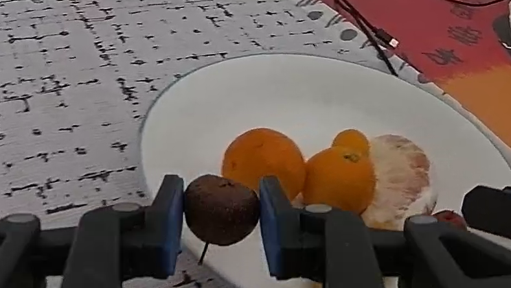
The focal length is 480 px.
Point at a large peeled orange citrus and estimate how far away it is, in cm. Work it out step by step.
Position in the image: (259, 153)
Endpoints: (226, 151), (304, 170)
Span in the image = sqrt((304 - 226)^2 + (170 - 151)^2) = 80 px
Physical span: about 3.9 cm
Depth = focal length * physical span / span in the image = 480 * 3.9 / 80 = 23.4 cm
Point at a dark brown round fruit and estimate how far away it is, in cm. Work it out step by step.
Position in the image: (223, 211)
Endpoints: (212, 243), (228, 179)
Span in the image = sqrt((228 - 212)^2 + (243 - 179)^2) = 66 px
Physical span: about 1.9 cm
Depth = focal length * physical span / span in the image = 480 * 1.9 / 66 = 13.8 cm
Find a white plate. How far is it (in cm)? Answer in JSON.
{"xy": [309, 97], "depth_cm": 30.6}
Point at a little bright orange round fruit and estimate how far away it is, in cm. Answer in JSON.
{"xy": [342, 179], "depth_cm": 22.5}
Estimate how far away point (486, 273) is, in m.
0.07
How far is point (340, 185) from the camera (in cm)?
22.4
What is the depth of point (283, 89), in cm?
30.4
